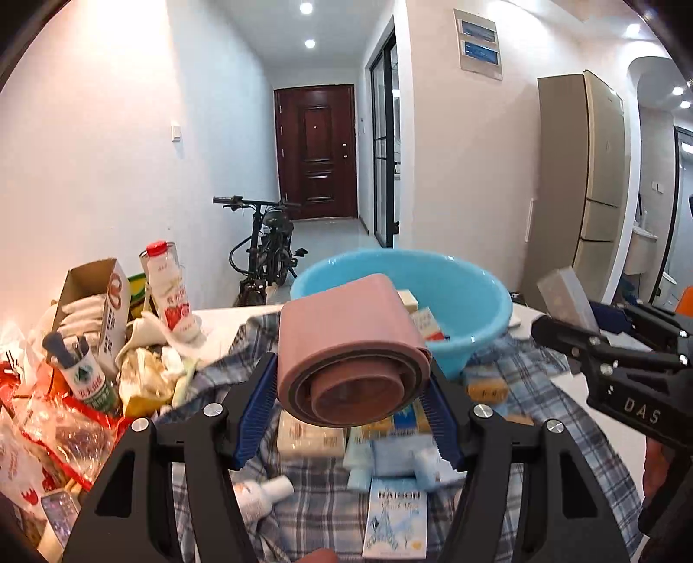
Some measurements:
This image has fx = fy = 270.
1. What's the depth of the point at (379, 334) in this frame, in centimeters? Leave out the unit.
9.0
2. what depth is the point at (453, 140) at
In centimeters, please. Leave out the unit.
128.9
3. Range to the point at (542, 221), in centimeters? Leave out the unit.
141.8
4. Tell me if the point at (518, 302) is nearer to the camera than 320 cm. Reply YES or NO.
YES
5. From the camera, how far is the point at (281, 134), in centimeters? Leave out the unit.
338.4
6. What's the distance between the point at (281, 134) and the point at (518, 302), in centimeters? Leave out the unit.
370.1
